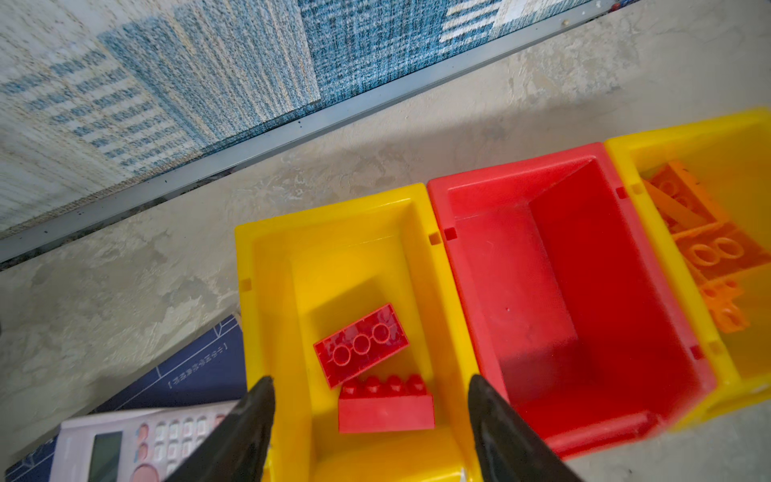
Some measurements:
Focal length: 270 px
Operator: Suppose something hits the small red plastic brick at <373, 338> on the side opposite the calculator at <129, 446>. Does the small red plastic brick at <373, 338> move left or right in the image?
[A] left
[B] right
Robot: [A]
Operator: To place a cup beside the calculator at <129, 446> on the side away from the small red plastic brick at <373, 338>, should it go left or right of the calculator at <129, 446> in the image?
[A] left
[B] right
Robot: [A]
Operator: If the photo were rotated 90 degrees clockwise, which would be further left: the calculator at <129, 446> or the small red plastic brick at <373, 338>?
[A] the small red plastic brick
[B] the calculator
Robot: [B]
Operator: Taking the top-left corner as the origin, which would have the maximum y pixel coordinate, the small red plastic brick at <373, 338> or the calculator at <129, 446>?
[A] the small red plastic brick
[B] the calculator
Robot: [B]
